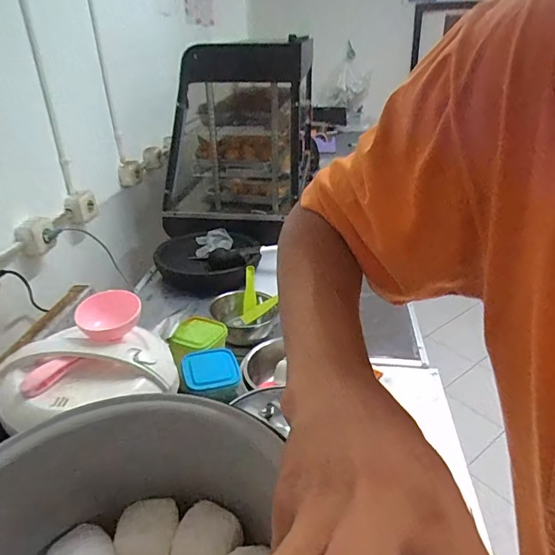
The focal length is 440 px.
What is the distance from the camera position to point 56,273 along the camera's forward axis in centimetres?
116.4

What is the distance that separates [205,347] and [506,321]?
625 mm

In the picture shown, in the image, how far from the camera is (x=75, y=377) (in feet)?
2.111

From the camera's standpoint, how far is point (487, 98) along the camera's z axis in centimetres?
24.4

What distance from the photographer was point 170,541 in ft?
1.647

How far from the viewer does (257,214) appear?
151.7 cm

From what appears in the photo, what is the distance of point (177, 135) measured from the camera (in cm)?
134.4

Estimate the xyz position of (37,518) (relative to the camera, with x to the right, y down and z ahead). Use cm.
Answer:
(-25.7, 25.9, 47.2)

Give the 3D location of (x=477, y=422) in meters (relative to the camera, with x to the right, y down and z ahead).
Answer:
(0.829, 0.599, 1.822)

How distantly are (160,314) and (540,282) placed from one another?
3.553 ft

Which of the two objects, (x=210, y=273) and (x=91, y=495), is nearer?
(x=91, y=495)

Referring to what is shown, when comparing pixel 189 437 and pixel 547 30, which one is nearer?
pixel 547 30

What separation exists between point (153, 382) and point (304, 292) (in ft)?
1.295

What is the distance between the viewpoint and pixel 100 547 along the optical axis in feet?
1.590

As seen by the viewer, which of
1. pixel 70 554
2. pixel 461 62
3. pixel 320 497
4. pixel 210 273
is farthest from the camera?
pixel 210 273

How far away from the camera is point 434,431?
0.861 metres

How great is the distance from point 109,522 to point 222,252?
948mm

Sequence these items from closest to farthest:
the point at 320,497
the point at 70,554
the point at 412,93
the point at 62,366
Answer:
the point at 320,497 → the point at 412,93 → the point at 70,554 → the point at 62,366

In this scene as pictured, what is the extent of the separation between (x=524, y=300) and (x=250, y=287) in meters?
0.897

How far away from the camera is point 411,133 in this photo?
0.302 meters

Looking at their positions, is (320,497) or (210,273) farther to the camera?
(210,273)

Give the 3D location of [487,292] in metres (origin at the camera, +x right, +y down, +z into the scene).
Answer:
(0.140, 0.010, 0.293)

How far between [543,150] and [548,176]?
0.044 ft
